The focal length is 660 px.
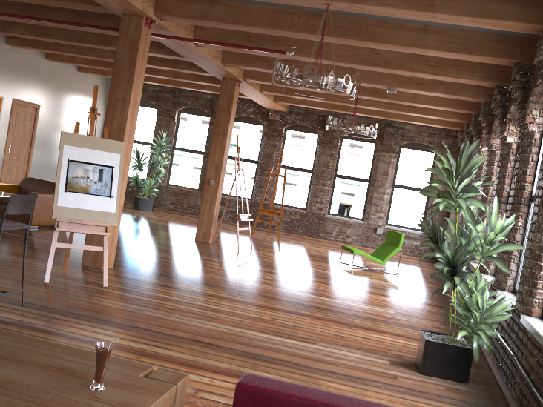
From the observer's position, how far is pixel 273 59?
10.5 m

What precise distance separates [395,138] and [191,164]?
17.8ft

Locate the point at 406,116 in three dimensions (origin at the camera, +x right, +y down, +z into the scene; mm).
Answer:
(2958, -1924, 14394)

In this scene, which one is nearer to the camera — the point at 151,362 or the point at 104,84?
the point at 151,362

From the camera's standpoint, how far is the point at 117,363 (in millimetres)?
2950

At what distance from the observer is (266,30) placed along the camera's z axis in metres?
7.62

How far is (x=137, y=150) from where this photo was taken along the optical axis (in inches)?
660

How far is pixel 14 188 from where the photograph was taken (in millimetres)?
11046

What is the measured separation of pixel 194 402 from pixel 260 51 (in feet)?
19.5

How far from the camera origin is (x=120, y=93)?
7889 mm

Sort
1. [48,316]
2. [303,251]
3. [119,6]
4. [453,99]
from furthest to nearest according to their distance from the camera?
[303,251], [453,99], [119,6], [48,316]

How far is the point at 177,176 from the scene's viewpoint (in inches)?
694

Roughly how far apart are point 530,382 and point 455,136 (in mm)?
11952

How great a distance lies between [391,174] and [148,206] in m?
6.20

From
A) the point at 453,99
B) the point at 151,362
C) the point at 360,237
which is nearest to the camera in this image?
the point at 151,362

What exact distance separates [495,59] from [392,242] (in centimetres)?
595

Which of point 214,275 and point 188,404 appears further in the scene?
point 214,275

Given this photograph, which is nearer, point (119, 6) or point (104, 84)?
point (119, 6)

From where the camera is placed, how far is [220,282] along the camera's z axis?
8509 mm

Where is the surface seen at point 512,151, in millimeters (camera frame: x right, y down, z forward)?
(3045, -657, 8286)

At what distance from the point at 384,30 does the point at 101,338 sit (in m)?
4.46

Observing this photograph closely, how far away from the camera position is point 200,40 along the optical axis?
8.53m

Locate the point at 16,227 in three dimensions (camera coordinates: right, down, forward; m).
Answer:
(-2.12, 0.20, 5.49)
